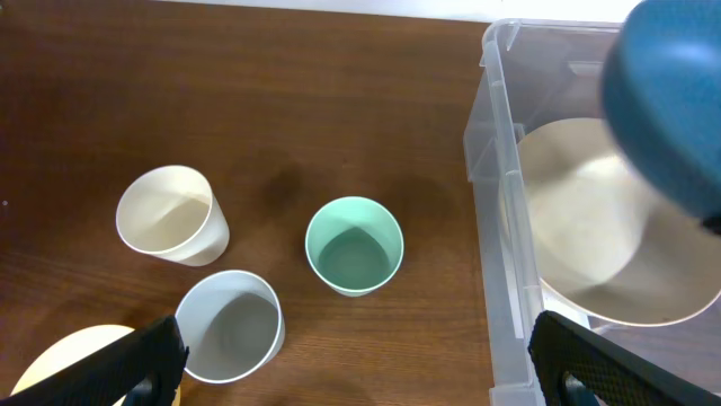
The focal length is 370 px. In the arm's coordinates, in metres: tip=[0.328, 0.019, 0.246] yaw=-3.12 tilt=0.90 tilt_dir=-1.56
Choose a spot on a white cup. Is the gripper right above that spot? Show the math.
White cup: pixel (229, 316)
Going straight down, the gripper lands at: (354, 365)
Offset right in the image: about -0.116 m
Offset up in the image: about 0.041 m
Image right, in the arm's axes = (cos(yaw), sin(yaw)) = (cos(-3.12), sin(-3.12)) = (-1.000, -0.022)
Image up, in the arm's axes = (-sin(yaw), cos(yaw)) = (0.022, -1.000)
Move = offset right * image right + offset up * image up = -0.116 * (-1.000, -0.022) + 0.041 * (0.022, -1.000) = (0.117, -0.038) m
Target = tip + move = (0.328, 0.019) + (0.117, -0.038) = (0.445, -0.019) m
Distance to move = sqrt(0.117^2 + (-0.038)^2) = 0.123 m
Lined up (within 0.02 m)? 0.123 >= 0.02, so no
